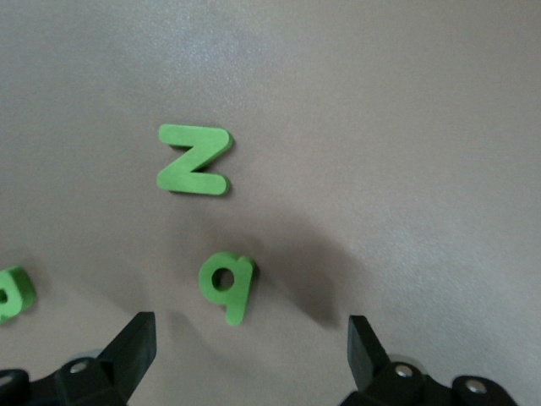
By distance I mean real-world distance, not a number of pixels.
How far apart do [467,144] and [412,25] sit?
58mm

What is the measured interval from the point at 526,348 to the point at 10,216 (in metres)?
0.26

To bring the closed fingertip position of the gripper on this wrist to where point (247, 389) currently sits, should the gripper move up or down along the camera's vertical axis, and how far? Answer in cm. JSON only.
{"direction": "down", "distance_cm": 3.2}

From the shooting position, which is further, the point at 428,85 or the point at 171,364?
the point at 171,364

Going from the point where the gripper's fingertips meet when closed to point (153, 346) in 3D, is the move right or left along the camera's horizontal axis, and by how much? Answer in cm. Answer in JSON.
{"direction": "left", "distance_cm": 4.5}

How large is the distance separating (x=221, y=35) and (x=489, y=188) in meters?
0.14

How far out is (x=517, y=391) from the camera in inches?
6.43

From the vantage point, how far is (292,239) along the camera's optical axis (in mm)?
157

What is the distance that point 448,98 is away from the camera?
0.477 feet

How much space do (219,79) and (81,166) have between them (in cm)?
7.7

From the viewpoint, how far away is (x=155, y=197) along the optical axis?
15.6cm

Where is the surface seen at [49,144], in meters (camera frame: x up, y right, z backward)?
(0.030, -0.106, -0.154)

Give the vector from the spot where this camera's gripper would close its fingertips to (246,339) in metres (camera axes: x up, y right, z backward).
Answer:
(-0.005, -0.003, 0.000)

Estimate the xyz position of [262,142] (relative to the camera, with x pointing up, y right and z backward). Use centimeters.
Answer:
(2.9, -0.5, -15.1)

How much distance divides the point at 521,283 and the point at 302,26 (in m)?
0.16

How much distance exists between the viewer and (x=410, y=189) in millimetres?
152

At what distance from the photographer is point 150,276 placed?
0.530ft

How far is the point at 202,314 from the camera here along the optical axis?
163 millimetres

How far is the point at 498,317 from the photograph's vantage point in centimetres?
15.9

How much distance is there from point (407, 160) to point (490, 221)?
49 millimetres

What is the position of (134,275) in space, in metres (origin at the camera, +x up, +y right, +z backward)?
(-0.034, -0.069, -0.162)

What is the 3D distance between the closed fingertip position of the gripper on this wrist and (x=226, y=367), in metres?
0.02

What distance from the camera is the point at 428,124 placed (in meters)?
0.15
